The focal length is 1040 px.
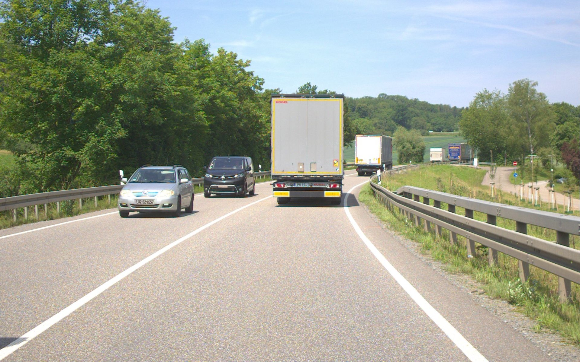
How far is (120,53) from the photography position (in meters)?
53.6

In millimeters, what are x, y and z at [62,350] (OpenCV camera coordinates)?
(-1844, 1408, 8474)

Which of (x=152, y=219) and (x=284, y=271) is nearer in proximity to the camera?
(x=284, y=271)

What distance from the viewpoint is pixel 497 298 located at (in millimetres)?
11905

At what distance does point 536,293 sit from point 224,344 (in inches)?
184

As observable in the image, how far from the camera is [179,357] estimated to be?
8.26 metres

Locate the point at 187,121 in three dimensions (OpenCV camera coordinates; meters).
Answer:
(-6.24, -3.48, 64.39)

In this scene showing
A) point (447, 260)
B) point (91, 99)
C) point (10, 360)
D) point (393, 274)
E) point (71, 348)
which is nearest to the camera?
point (10, 360)

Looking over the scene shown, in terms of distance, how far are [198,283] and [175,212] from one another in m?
16.8

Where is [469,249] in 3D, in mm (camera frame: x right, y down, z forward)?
(2969, 1185, 16960)

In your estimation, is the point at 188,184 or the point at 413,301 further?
the point at 188,184

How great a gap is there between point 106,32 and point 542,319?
46535 millimetres

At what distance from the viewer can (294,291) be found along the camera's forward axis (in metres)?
12.6

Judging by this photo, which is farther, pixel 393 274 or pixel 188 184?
pixel 188 184

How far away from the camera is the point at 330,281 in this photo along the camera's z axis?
44.7 feet

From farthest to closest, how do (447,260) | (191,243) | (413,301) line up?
1. (191,243)
2. (447,260)
3. (413,301)

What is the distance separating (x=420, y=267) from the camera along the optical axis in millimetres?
15684

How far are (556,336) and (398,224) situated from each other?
17498 millimetres

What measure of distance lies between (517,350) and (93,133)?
150 ft

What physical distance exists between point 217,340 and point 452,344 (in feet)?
6.70

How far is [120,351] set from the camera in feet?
27.8

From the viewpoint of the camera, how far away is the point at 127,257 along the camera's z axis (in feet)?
56.0

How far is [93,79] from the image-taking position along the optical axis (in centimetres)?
5297
